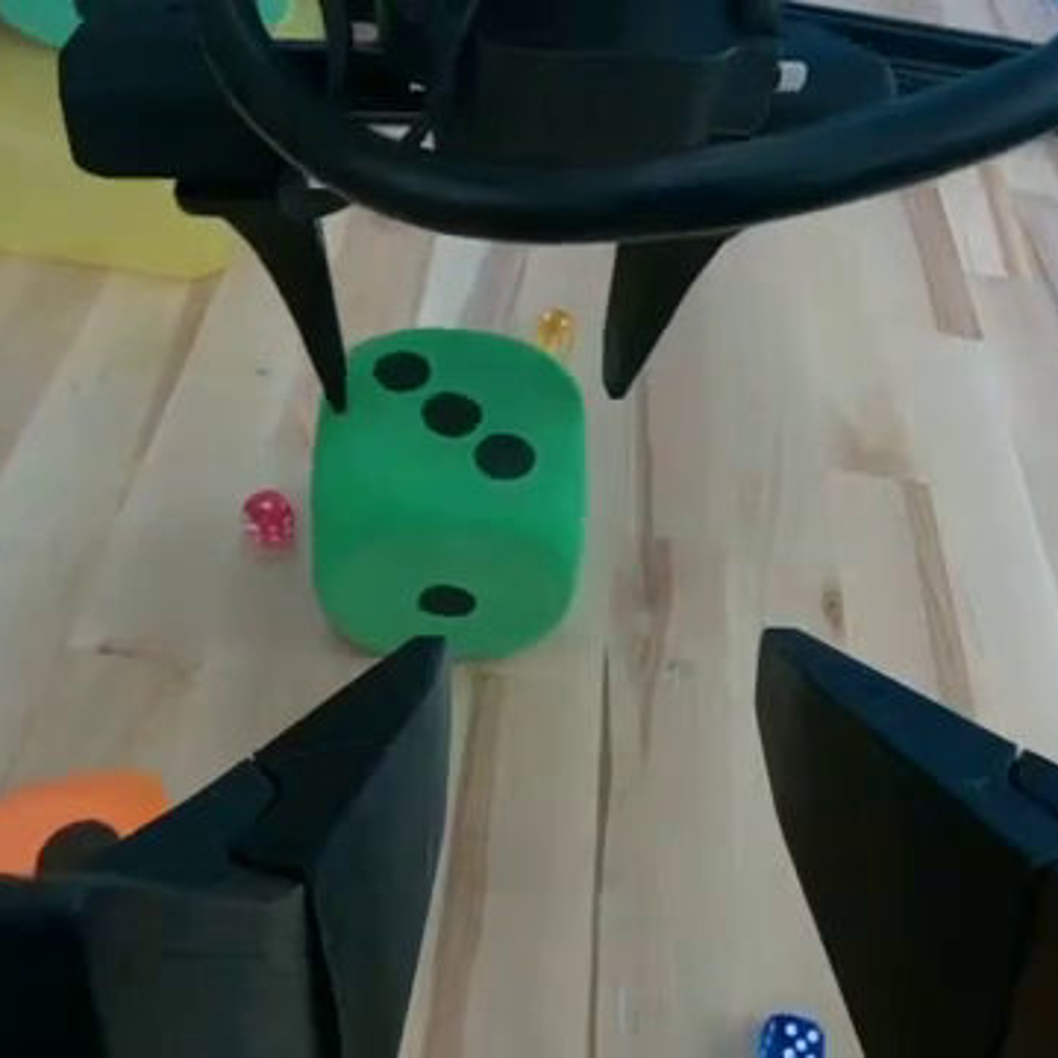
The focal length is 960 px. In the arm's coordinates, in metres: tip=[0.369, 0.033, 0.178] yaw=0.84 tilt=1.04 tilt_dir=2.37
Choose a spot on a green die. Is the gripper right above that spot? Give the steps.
Green die: at (451, 454)
Where the gripper would land: (518, 1031)
Offset right in the image ~ -0.027 m
Offset up in the image ~ 0.129 m
Image right, in the arm's axes = (cos(yaw), sin(yaw)) = (cos(0.84), sin(0.84)) = (0.667, 0.745)
Image up, in the arm's axes = (-sin(yaw), cos(yaw)) = (-0.745, 0.667)
Move = offset right * image right + offset up * image up = -0.027 * (0.667, 0.745) + 0.129 * (-0.745, 0.667) = (-0.114, 0.066) m
New position = tip + move = (0.369, 0.033) + (-0.114, 0.066) = (0.255, 0.099) m
Distance to move = sqrt((-0.114)**2 + 0.066**2) = 0.132 m
Lined up (within 0.02 m)? 0.132 >= 0.02, so no
